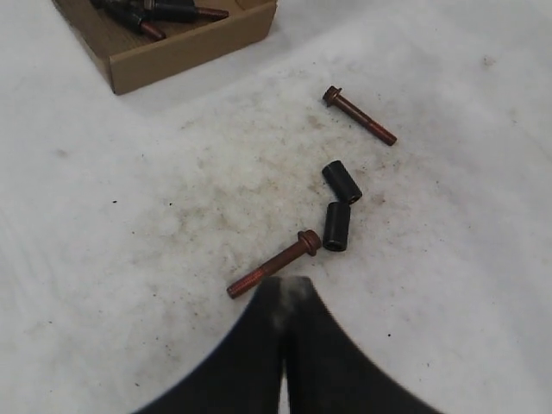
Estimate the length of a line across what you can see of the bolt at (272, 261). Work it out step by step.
Real span ≈ 7.2 cm
Edge pixels: (229, 285), (319, 237)
Apparent span = √((319 − 229)² + (285 − 237)²) = 102 px
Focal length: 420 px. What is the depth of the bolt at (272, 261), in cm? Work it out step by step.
Depth = focal length × real span / apparent span = 420 × 7.2 / 102 = 29.6 cm
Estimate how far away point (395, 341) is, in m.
0.296
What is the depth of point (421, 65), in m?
0.427
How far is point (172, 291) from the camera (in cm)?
28.2
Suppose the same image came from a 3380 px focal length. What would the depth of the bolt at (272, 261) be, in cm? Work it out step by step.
Depth = focal length × real span / apparent span = 3380 × 7.2 / 102 = 238.6 cm
